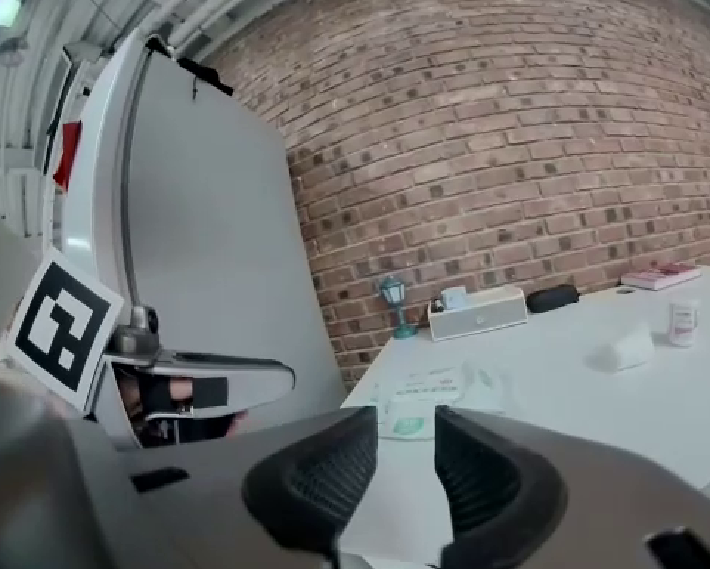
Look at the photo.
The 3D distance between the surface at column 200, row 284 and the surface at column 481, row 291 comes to 68.9 centimeters.
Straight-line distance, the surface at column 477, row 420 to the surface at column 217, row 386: 15.0 centimeters.
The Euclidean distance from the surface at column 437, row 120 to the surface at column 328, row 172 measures 38.7 centimeters.
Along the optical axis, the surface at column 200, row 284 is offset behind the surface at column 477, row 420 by 32.8 centimeters.
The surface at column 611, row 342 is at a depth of 21.1 centimeters.
